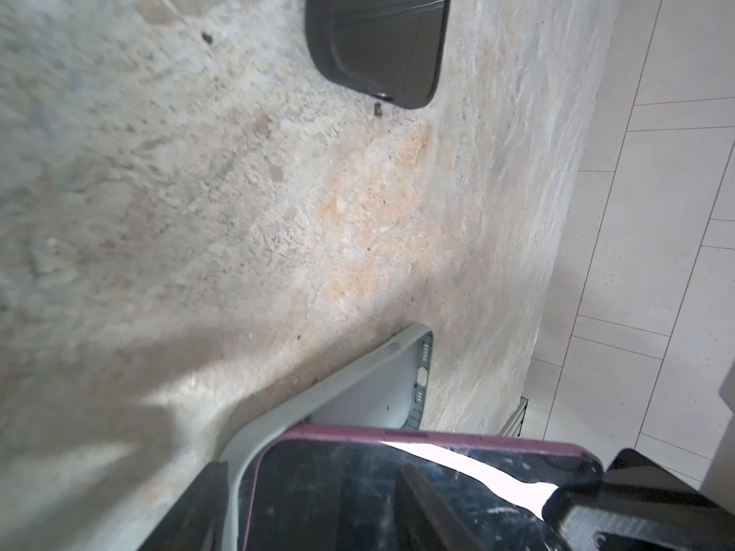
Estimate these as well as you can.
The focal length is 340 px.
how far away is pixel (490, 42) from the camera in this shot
21.9 centimetres.

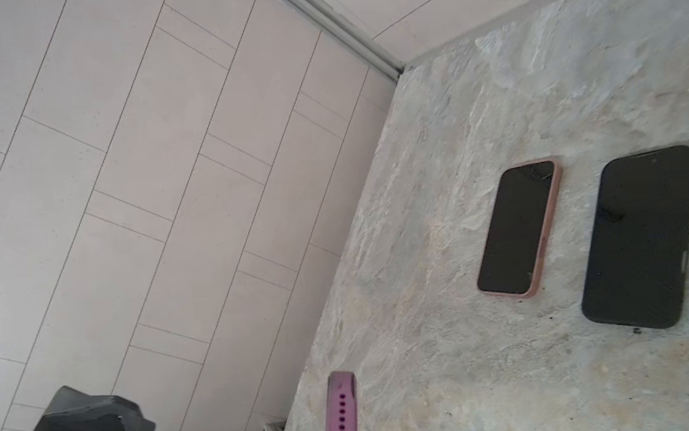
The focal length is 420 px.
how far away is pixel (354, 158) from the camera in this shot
89.1 centimetres.

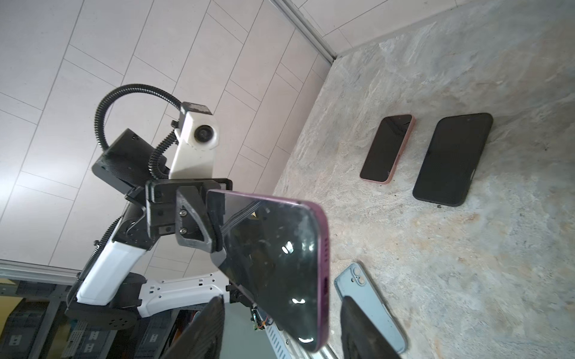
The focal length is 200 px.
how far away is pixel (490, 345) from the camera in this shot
24.8 centimetres.

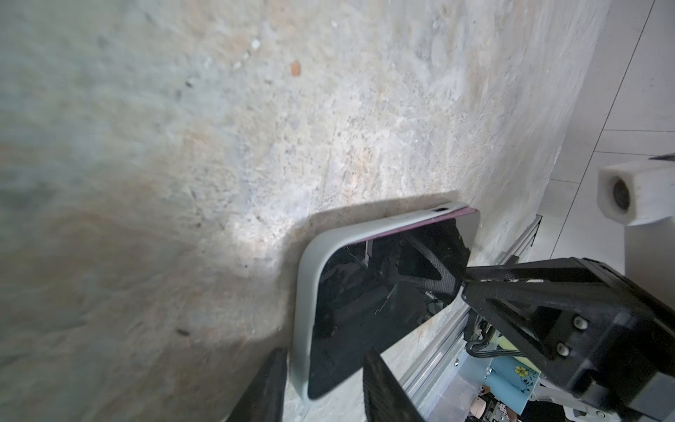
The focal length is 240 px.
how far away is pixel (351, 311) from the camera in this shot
9.7 centimetres.

